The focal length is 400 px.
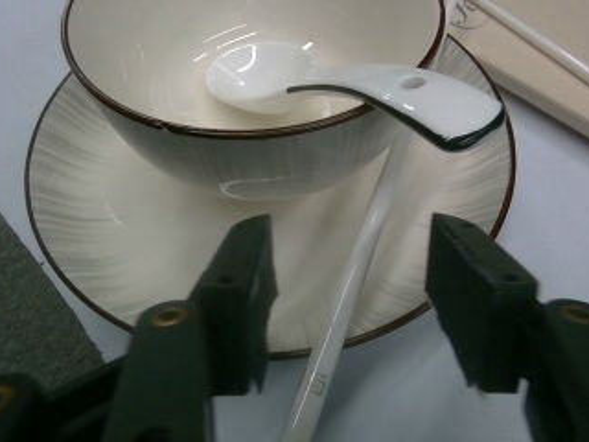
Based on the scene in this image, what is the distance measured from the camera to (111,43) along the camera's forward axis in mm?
136

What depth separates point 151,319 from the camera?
0.226 ft

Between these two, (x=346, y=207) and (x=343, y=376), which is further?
(x=346, y=207)

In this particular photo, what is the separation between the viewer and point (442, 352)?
0.139 meters

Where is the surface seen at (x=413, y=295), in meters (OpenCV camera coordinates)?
(0.037, 0.024, 0.124)

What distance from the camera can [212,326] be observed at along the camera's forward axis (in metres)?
0.073

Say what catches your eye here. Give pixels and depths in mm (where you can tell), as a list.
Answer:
- white chopstick [356, 277]
- saucer [107, 229]: 155 mm
- bowl [221, 161]: 105 mm
- white spoon [356, 83]: 98 mm

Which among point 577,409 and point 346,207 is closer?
point 577,409

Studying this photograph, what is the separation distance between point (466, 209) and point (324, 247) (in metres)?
0.055

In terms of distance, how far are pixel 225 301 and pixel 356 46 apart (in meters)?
0.128

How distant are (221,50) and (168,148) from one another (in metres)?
0.084

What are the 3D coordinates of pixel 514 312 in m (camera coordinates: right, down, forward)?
(0.038, 0.016, 0.067)

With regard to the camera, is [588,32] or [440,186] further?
[588,32]

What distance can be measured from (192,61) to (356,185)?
8.4cm

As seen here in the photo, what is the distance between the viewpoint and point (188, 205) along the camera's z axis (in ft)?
0.543

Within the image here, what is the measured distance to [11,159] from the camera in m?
0.192

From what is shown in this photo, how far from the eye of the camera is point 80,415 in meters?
0.062

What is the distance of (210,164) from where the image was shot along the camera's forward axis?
10.7cm
